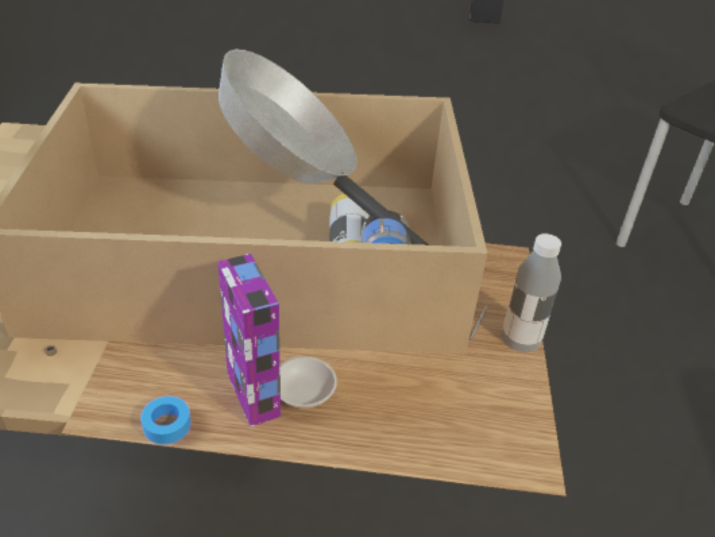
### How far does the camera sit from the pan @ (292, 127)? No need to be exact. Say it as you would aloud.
One thousand sixty-nine millimetres.

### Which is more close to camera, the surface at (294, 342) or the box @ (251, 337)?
The box @ (251, 337).

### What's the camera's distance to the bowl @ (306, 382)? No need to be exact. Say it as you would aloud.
Eight hundred eighty-eight millimetres.

